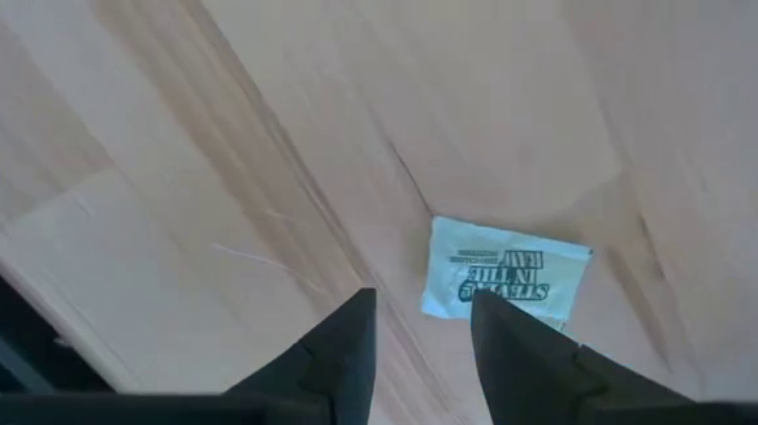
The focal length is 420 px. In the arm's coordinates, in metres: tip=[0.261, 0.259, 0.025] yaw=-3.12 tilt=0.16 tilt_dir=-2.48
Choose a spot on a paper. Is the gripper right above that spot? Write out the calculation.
Paper: at (529, 267)
Where the gripper would land: (405, 260)
Gap right in the picture ≈ 0.046 m
Gap up in the picture ≈ -0.005 m
Picture right, in the arm's axes = (cos(yaw), sin(yaw)) = (cos(-3.12), sin(-3.12)) = (-1.000, -0.022)
Picture up, in the arm's axes = (-sin(yaw), cos(yaw)) = (0.022, -1.000)
Move = gap right × picture right + gap up × picture up = 0.046 × (-1.000, -0.022) + (-0.005) × (0.022, -1.000) = (-0.046, 0.004) m
Goal = tip + move = (0.261, 0.259) + (-0.046, 0.004) = (0.215, 0.263) m
Distance to move = √((-0.046)² + 0.004²) = 0.046 m
Lined up (within 0.02 m)? 0.046 ≥ 0.02, so no
